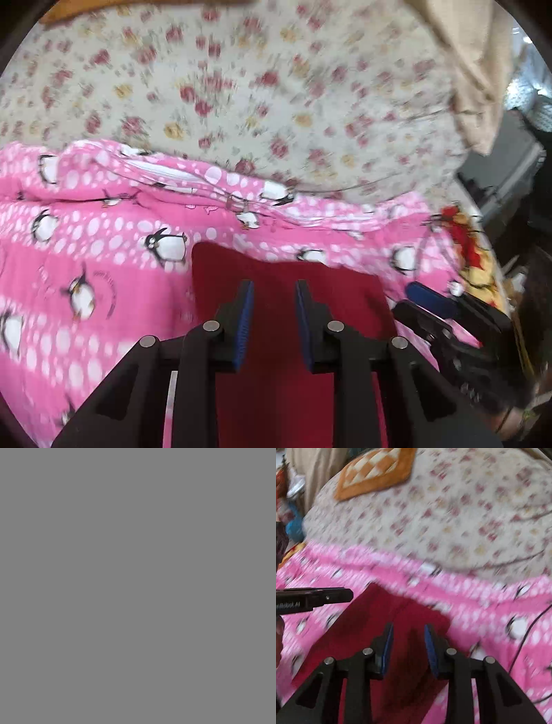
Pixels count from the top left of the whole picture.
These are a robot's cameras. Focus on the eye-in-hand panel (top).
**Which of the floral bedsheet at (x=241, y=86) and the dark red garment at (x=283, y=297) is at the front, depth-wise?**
the dark red garment

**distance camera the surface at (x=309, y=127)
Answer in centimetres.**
~27.9 cm

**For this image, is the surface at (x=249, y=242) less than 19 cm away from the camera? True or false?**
false

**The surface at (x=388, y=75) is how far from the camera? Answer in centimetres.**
~27.2 cm

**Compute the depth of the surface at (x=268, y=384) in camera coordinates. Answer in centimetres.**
~13.1 cm

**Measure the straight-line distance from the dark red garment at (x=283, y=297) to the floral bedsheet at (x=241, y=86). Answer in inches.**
~10.4 in

